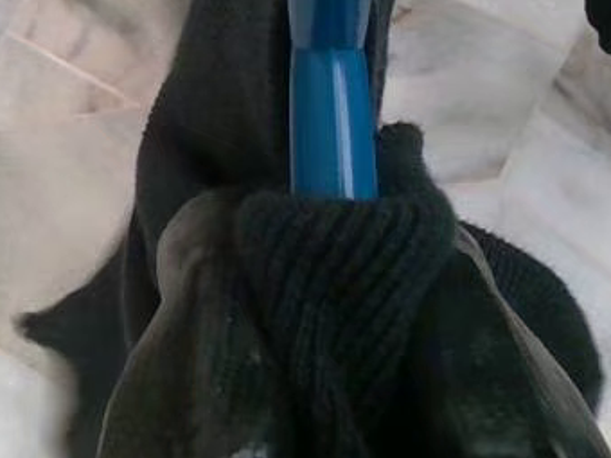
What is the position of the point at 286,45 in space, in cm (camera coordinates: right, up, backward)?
(-0.2, 2.2, -8.7)

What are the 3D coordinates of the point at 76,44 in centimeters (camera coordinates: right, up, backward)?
(-27.3, 22.0, -83.4)

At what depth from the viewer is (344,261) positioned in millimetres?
63

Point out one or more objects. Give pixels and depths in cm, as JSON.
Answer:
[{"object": "black knitted garment", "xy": [275, 261], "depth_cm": 6.3}]

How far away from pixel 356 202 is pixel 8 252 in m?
0.741

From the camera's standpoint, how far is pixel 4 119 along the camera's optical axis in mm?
791

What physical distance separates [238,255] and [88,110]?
2.582ft

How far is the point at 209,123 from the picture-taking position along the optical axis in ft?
0.342

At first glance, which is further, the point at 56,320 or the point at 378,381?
the point at 56,320

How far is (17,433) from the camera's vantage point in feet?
2.237

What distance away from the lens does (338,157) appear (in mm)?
73

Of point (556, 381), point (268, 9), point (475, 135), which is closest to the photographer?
point (556, 381)

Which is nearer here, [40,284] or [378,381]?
[378,381]

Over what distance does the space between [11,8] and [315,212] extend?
0.899 m

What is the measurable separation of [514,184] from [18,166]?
547mm

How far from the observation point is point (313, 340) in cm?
5.9

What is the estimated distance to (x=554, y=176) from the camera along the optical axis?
0.829m

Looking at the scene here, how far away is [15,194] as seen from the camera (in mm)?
761
